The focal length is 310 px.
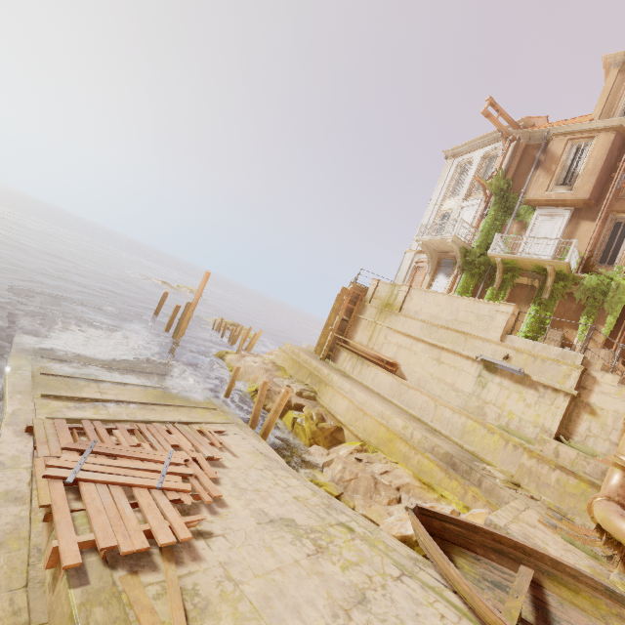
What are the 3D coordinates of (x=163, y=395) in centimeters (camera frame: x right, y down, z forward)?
(-588, 326, 1233)

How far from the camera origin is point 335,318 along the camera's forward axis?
67.6 ft

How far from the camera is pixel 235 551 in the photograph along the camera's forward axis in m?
5.30

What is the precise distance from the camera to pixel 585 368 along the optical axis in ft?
31.9

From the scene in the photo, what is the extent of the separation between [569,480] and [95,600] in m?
10.9

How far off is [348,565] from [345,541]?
72 centimetres

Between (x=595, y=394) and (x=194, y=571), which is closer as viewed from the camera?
(x=194, y=571)

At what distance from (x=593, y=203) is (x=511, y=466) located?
46.3 ft

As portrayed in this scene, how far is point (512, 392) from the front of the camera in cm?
1100

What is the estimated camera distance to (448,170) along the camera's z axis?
23922 mm

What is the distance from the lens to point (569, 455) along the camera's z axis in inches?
349

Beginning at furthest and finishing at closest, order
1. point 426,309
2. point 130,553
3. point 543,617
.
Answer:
1. point 426,309
2. point 543,617
3. point 130,553

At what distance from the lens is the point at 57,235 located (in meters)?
67.8

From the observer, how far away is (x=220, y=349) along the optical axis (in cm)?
2800

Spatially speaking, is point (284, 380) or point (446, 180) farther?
point (446, 180)

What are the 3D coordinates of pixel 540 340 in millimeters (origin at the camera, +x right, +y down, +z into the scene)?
(10985, 1341, 15055)

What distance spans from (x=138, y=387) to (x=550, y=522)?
13.4 metres

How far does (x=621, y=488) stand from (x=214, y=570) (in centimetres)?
856

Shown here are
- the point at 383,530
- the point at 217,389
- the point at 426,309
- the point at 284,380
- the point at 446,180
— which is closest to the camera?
the point at 383,530

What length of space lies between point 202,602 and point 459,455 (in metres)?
8.73

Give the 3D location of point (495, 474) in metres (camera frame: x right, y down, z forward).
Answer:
(5.56, 4.91, 9.48)

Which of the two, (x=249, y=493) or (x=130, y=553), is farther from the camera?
(x=249, y=493)

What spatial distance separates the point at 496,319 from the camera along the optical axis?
40.1ft
